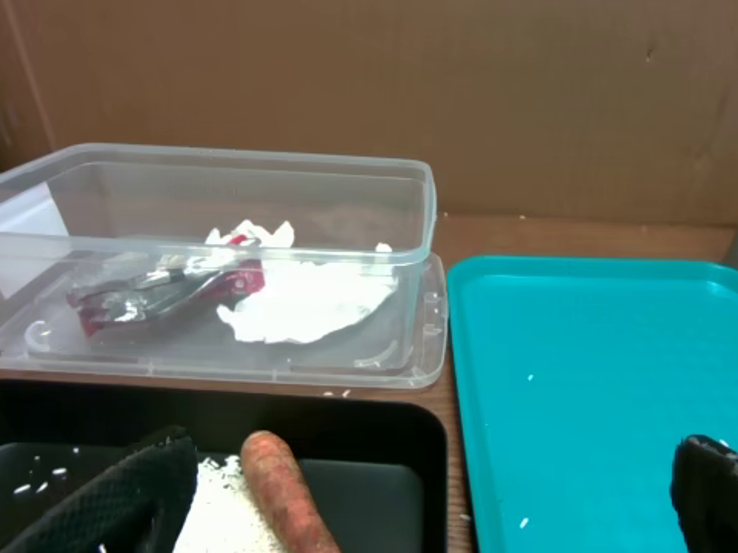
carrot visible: Yes
